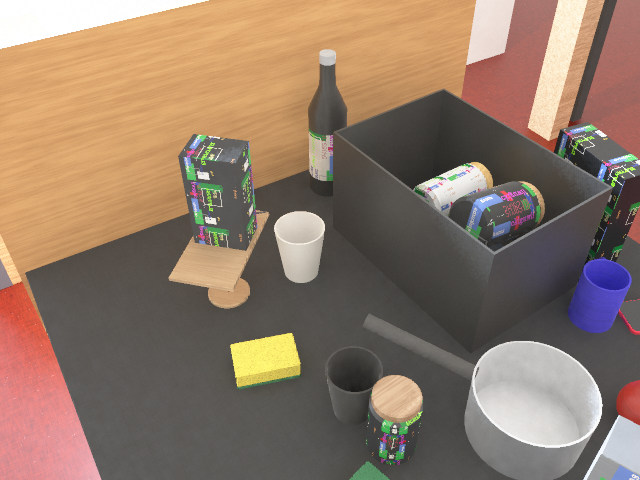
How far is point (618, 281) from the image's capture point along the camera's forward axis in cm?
104.5

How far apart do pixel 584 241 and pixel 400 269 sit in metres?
0.303

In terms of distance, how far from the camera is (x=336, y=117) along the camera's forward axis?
1.209 metres

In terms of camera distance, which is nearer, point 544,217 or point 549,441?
point 549,441

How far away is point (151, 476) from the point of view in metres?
0.879

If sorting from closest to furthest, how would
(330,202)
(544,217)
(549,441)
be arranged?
1. (549,441)
2. (544,217)
3. (330,202)

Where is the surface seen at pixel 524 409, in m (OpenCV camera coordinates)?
(0.303, 0.251, 0.947)

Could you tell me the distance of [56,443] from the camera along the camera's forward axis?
1.939 metres

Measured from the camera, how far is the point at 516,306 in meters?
1.029

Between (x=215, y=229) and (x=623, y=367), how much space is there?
680mm

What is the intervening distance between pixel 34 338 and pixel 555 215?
185.0 cm

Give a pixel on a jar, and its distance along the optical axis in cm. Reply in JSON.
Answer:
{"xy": [394, 419], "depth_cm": 81.0}

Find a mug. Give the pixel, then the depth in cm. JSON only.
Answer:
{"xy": [596, 301], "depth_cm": 101.3}

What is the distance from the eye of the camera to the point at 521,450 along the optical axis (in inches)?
32.32

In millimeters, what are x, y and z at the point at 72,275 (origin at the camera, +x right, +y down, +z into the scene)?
(-453, 65, 1168)

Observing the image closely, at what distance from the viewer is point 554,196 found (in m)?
1.090

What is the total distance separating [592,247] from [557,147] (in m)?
0.187

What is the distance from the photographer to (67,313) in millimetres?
1100

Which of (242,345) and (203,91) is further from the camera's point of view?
(203,91)
